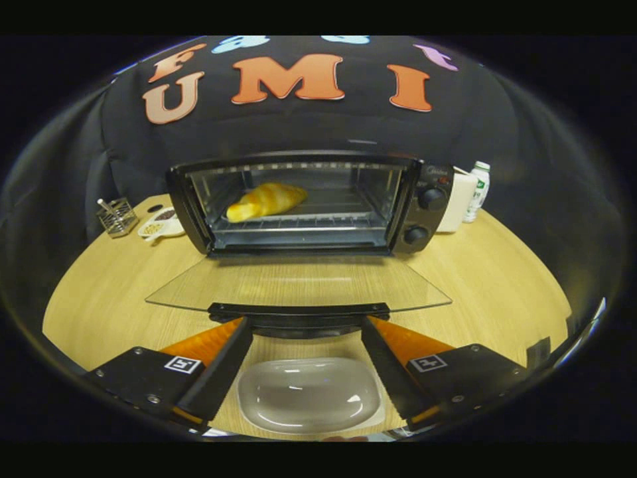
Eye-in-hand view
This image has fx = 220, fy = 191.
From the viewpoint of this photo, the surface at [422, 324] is 9.4 inches away.
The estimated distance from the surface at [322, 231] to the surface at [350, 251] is 2.3 inches.
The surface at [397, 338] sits 4.3 inches from the camera.
